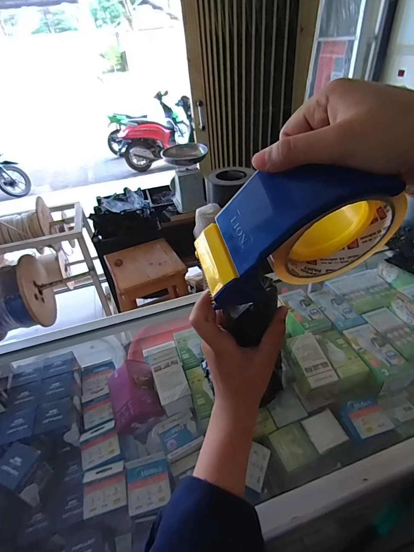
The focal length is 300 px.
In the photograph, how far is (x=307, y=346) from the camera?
0.564m

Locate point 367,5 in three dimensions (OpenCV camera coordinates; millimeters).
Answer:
(742, -1244, 1374)

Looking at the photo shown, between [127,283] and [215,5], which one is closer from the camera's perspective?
[127,283]

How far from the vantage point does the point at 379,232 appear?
218 mm

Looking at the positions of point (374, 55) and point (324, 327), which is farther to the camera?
point (374, 55)

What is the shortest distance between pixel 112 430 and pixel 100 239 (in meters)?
1.250

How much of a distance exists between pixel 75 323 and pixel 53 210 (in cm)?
93.2

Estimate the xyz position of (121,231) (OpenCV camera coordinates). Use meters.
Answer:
(-0.459, -0.242, 1.615)

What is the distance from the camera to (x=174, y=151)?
1.743 meters

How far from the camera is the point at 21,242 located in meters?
1.313

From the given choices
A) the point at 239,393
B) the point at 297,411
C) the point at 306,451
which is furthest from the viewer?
the point at 297,411

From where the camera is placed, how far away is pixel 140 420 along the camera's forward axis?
51.7 cm

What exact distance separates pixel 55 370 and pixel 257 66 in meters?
2.370

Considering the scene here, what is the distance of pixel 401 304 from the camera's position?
1.942 feet

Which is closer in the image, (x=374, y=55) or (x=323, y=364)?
(x=323, y=364)

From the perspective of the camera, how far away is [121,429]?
0.512 meters

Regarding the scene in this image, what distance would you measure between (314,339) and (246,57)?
220.7cm

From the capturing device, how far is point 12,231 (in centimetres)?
137.7

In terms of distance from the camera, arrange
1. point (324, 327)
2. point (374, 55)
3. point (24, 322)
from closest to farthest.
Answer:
point (324, 327) < point (24, 322) < point (374, 55)

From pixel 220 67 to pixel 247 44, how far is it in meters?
0.240

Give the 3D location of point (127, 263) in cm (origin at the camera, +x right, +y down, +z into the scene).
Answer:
(-38.7, -6.0, 146.6)

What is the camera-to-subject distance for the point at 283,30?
2.043 meters

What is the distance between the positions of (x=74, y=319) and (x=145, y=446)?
1676 millimetres
